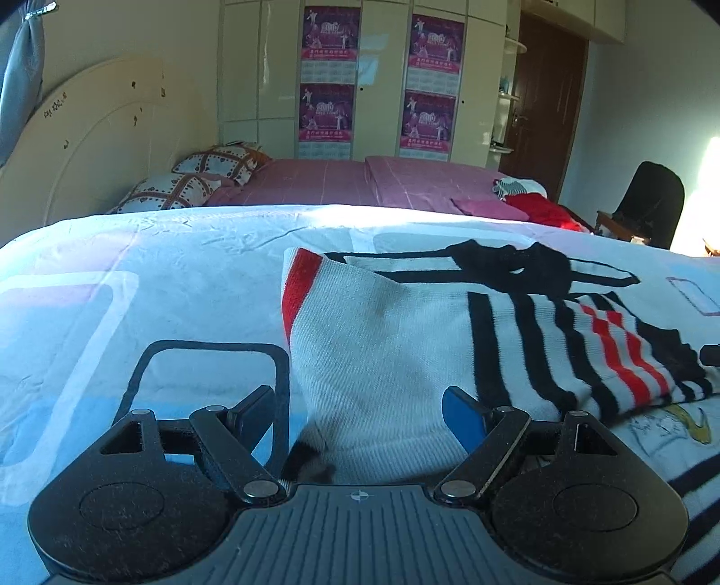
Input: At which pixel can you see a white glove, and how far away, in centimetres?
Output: I don't see the white glove anywhere in the frame.
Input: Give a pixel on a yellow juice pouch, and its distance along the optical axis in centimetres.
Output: I don't see the yellow juice pouch anywhere in the frame.
